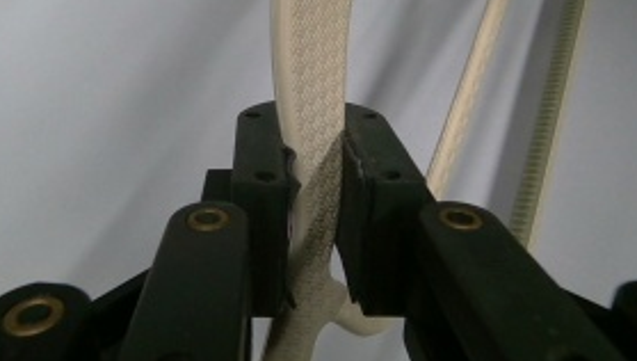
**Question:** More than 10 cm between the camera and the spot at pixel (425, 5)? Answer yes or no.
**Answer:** Yes.

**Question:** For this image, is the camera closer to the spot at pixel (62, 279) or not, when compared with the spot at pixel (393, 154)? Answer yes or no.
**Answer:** No.

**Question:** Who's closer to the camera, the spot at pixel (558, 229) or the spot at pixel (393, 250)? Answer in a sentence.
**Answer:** The spot at pixel (393, 250) is in front.

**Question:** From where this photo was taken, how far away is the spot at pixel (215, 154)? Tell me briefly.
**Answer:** Maybe 15 cm.

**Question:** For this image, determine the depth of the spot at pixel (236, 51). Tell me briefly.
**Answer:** Around 16 cm.

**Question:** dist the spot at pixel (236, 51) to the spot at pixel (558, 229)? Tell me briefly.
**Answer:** Roughly 12 cm.

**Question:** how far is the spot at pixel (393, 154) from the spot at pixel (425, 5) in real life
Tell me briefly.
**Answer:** ~11 cm

